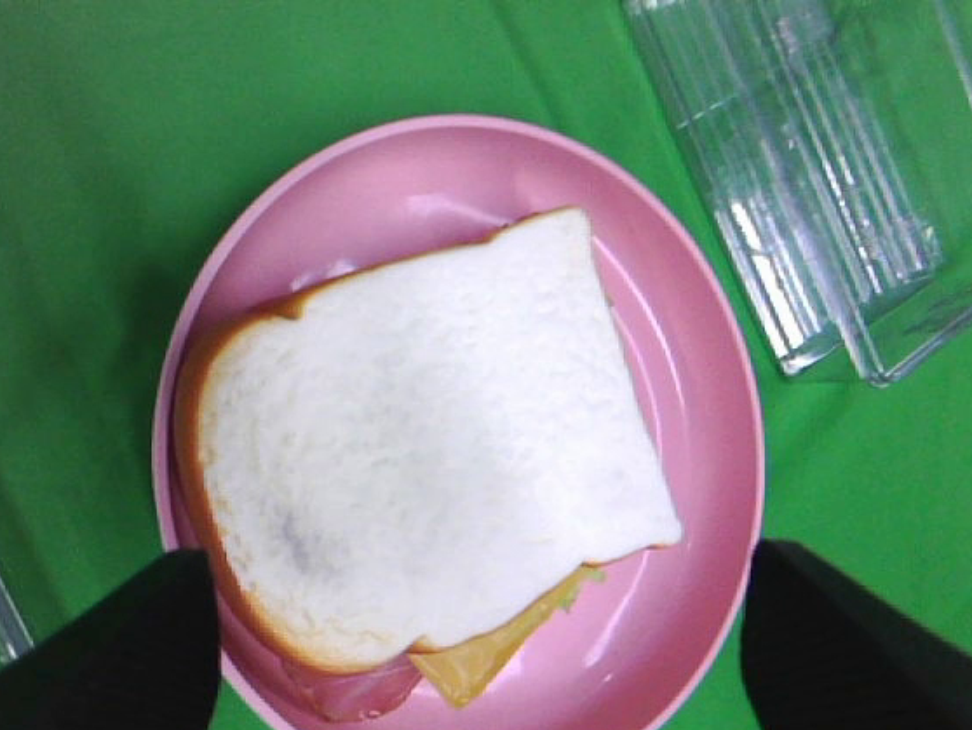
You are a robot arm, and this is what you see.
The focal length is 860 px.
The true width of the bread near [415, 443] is 5.2 inches.
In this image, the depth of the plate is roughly 10.9 inches.
